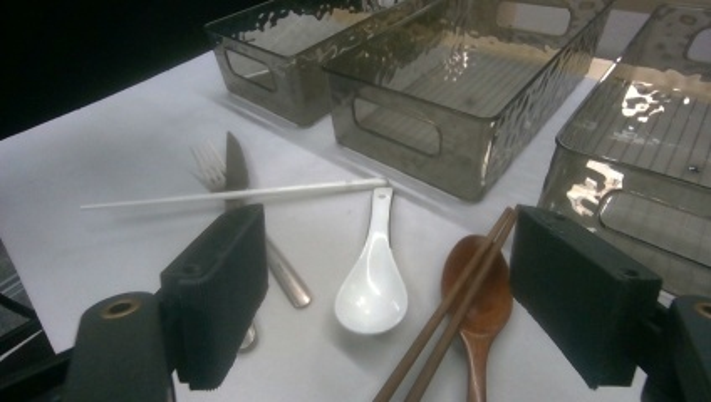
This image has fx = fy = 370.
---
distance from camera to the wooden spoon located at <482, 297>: 0.211 m
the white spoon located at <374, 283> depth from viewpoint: 0.225 m
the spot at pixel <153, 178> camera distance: 0.344 m
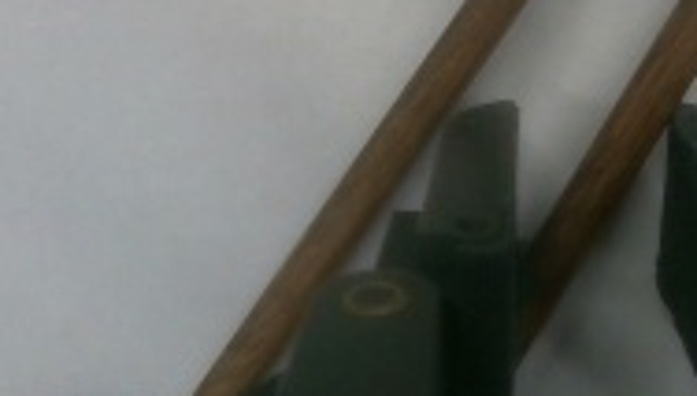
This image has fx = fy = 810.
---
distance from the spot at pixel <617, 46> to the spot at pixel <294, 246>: 0.054 m
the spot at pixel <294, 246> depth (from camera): 0.122 m
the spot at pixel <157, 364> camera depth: 0.132 m
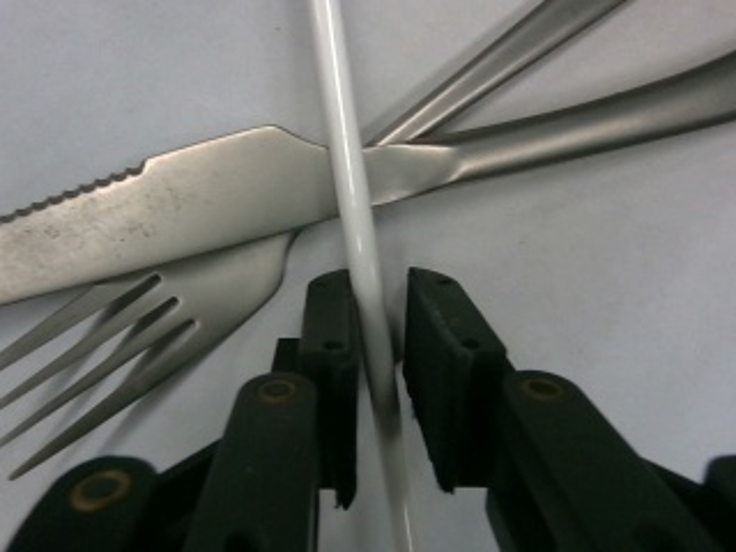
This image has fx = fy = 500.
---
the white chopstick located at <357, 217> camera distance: 0.101 m
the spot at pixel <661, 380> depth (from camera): 0.126 m
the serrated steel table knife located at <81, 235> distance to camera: 0.091 m
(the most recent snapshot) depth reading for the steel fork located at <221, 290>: 0.102 m
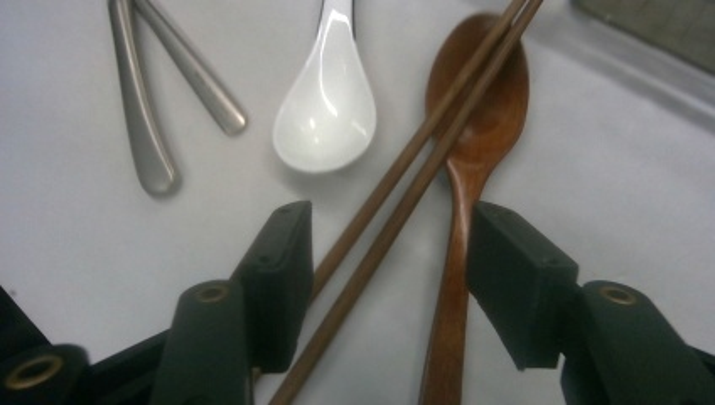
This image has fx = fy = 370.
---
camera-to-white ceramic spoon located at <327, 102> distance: 0.155 m
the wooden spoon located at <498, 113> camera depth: 0.149 m
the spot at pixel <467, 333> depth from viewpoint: 0.141 m
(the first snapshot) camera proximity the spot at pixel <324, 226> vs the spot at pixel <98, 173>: the spot at pixel <324, 226>
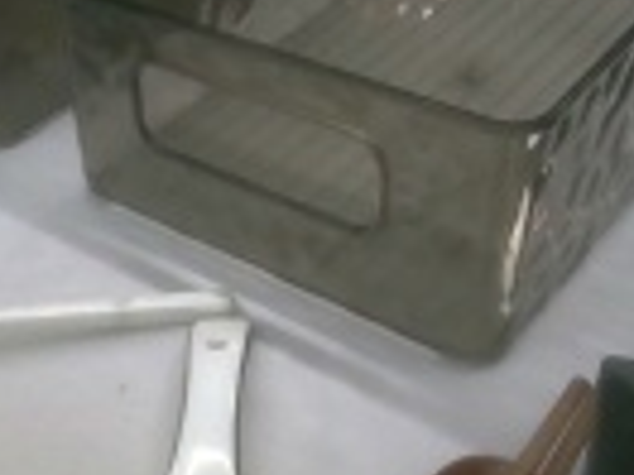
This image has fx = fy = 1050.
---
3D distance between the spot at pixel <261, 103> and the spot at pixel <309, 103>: 0.016 m
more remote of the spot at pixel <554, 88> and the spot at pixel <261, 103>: the spot at pixel <554, 88>
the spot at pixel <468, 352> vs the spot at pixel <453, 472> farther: the spot at pixel <468, 352>
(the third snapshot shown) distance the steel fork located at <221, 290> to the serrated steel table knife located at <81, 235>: 0.028 m
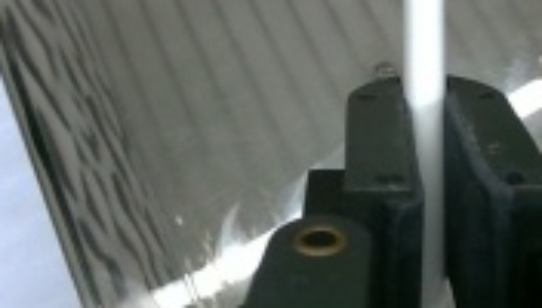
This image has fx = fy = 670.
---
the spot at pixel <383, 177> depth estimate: 0.080 m
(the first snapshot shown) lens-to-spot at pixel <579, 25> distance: 0.377 m
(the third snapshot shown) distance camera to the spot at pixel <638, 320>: 0.124 m
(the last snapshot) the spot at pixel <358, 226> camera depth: 0.073 m
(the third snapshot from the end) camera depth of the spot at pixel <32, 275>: 0.166 m
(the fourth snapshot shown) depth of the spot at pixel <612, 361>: 0.051 m
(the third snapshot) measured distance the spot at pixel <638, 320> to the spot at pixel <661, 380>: 0.016 m
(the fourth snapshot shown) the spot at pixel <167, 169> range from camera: 0.166 m
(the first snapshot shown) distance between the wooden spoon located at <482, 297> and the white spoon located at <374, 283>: 0.063 m
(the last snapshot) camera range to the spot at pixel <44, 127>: 0.126 m
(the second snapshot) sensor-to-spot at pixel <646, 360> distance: 0.109 m
